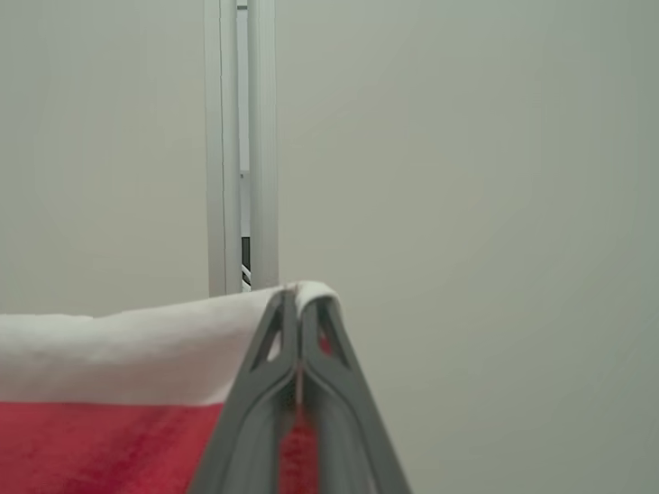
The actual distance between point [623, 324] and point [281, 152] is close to forty centimetres.
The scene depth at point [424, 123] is forty-nine centimetres.
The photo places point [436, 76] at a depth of forty-nine centimetres.
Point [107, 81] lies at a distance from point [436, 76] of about thirty-seven centimetres.
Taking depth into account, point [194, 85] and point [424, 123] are twenty-six centimetres apart.
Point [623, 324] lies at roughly forty-seven centimetres from the camera.
